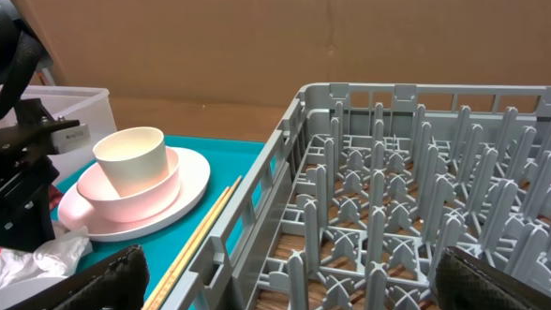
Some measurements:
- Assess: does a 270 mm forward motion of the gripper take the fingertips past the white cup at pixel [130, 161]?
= Yes.
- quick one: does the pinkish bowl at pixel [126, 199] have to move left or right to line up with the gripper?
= right
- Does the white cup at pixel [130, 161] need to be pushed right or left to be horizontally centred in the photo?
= right
